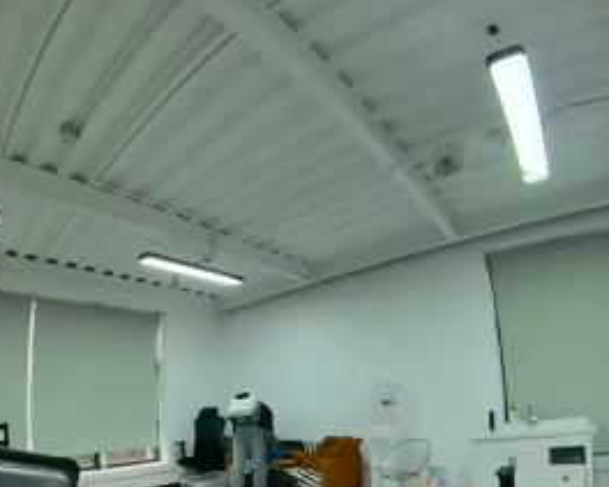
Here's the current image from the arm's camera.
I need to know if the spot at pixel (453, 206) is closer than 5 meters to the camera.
yes

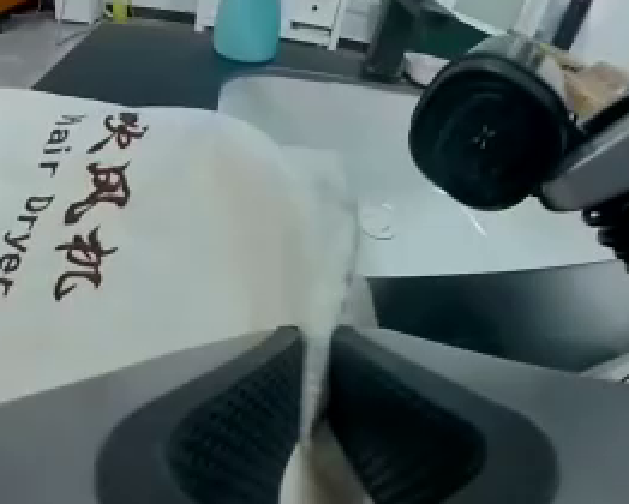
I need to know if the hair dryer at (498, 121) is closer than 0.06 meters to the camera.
no

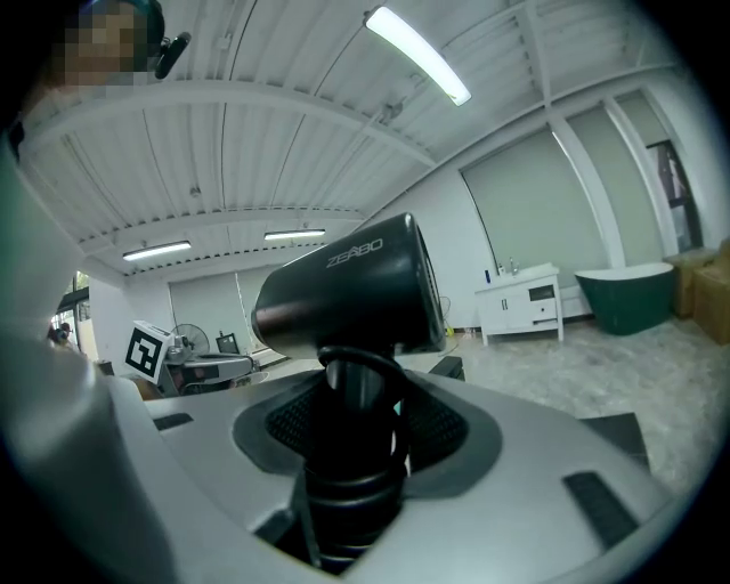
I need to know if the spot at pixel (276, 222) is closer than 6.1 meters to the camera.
yes

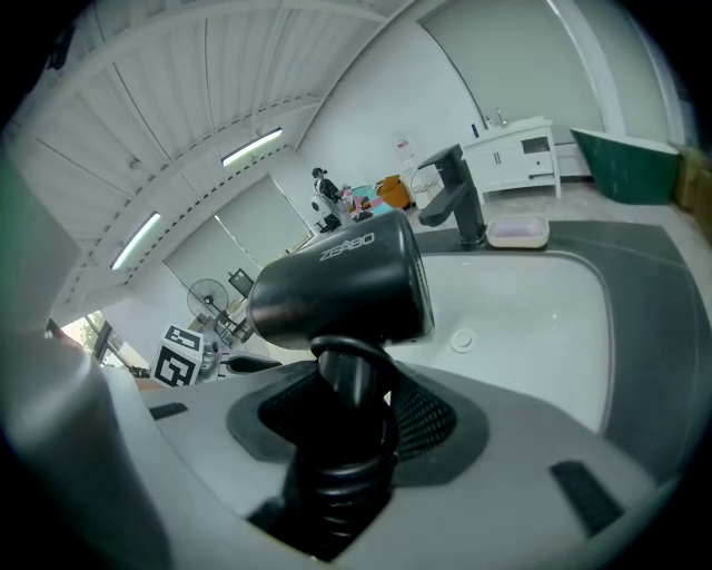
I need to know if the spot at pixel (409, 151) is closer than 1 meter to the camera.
no

